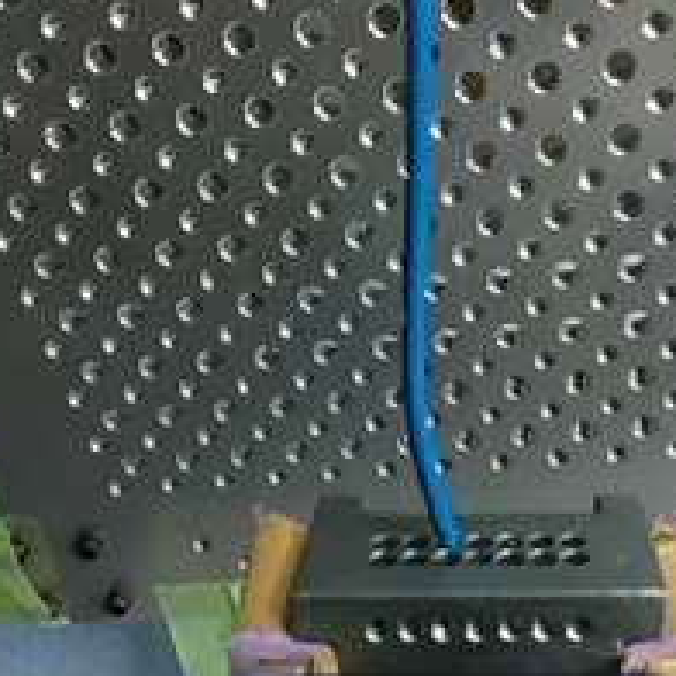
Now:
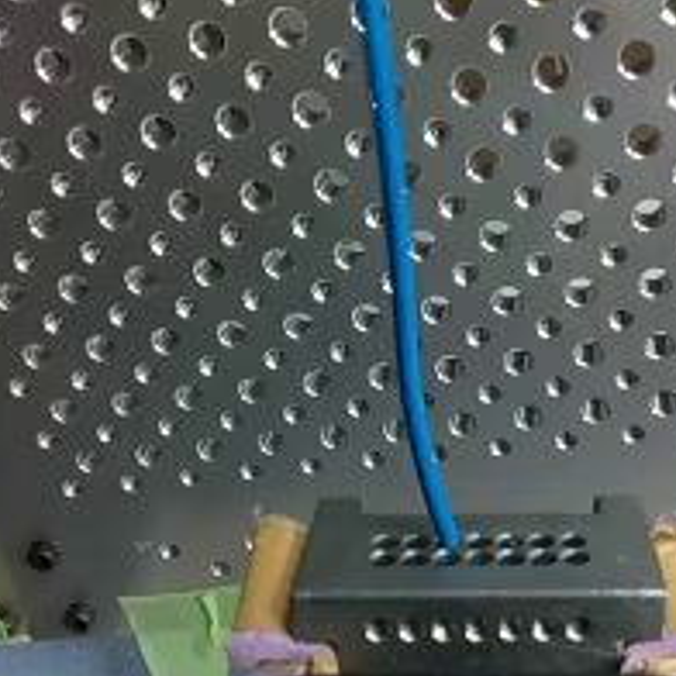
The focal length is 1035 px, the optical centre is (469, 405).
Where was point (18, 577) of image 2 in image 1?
[63, 566]
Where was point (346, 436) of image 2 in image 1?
[363, 447]
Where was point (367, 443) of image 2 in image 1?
[381, 454]
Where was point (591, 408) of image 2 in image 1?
[581, 429]
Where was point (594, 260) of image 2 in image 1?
[587, 302]
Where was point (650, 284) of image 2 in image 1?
[634, 323]
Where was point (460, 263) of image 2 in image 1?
[470, 302]
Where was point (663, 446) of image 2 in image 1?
[643, 463]
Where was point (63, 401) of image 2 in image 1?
[114, 411]
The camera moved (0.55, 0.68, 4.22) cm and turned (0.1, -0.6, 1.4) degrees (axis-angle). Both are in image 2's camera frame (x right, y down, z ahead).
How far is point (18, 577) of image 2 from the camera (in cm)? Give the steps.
In image 1: (63, 566)
Lens distortion: small
Corrected for the turn = (63, 566) rotated by (-0.1, 0.6, -1.4) degrees = (79, 577)
Shift in x = 79 - 18 = 61 px
Pixels from centre = 79 - 469 = -390 px
Depth = (focal length × move right - pixels from centre × move ahead) / shift = (1035 × 0.55 - (-390) × 4.22) / 61 = (569.25 - (-1645.8)) / 61 = 2215.05 / 61 = 36.3 cm
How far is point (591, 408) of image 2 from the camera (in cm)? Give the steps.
In image 1: (581, 429)
Lens distortion: small
Corrected for the turn = (581, 429) rotated by (-0.1, 0.6, -1.4) degrees = (593, 428)
Shift in y = 428 - 408 = 20 px
Pixels from centre = 428 - 405 = 23 px
Depth = (focal length × move down - pixels from centre × move ahead) / shift = (1035 × 0.68 - 23 × 4.22) / 20 = (703.8 - 97.06) / 20 = 606.74 / 20 = 30.3 cm
